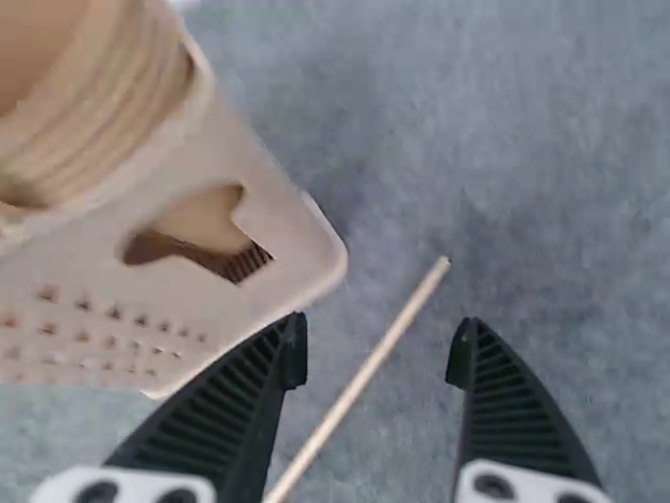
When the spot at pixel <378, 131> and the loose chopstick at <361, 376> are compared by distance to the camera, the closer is the loose chopstick at <361, 376>.
